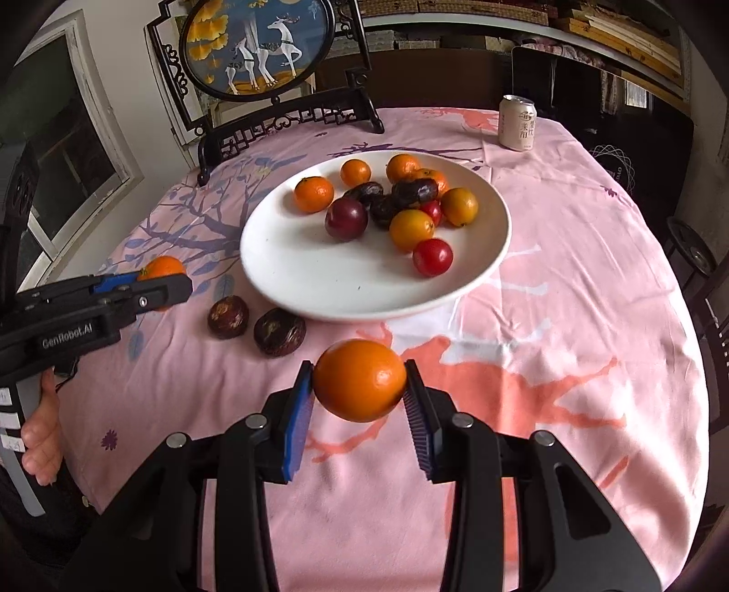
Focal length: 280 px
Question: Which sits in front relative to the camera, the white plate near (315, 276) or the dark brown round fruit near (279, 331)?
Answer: The dark brown round fruit

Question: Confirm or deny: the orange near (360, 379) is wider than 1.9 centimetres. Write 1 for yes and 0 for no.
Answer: 1

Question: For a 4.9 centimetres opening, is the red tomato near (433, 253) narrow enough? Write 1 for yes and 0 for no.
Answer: 1

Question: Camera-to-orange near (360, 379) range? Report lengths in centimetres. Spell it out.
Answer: Ten centimetres

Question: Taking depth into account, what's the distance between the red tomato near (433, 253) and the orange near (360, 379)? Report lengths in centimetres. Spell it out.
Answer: Thirteen centimetres

